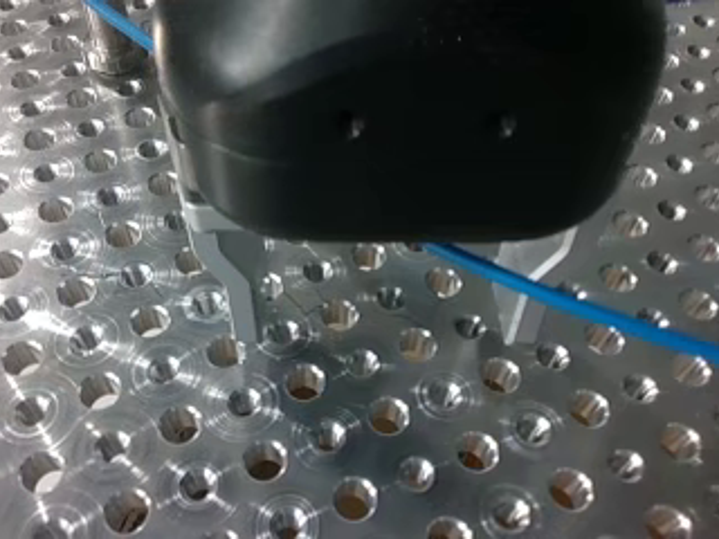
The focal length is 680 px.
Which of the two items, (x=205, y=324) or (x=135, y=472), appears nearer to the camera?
(x=135, y=472)

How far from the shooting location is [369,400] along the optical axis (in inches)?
5.95

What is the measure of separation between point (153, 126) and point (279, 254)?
60 mm

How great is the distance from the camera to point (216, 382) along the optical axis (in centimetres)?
15.1

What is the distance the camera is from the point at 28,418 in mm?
143

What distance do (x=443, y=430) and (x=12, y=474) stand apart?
9.0 cm

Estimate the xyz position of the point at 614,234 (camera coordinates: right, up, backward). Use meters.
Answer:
(0.068, 0.009, -0.186)

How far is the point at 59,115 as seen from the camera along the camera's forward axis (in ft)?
0.655

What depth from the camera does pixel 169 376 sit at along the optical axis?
152 mm

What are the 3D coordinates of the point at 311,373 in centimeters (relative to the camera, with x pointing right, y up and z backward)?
(-1.1, -2.4, -15.6)

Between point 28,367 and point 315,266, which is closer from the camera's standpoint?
point 28,367

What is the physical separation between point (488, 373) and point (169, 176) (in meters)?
0.101

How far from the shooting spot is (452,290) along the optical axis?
0.567ft

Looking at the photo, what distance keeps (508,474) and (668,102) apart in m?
0.143

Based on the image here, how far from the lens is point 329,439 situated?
0.145 m

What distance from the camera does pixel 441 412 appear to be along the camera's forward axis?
0.151 metres

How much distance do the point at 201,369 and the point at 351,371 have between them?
34mm

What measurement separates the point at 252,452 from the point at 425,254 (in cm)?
6.7

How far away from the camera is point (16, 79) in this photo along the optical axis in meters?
0.210

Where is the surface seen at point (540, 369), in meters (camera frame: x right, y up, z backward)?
(0.042, -0.023, -0.159)
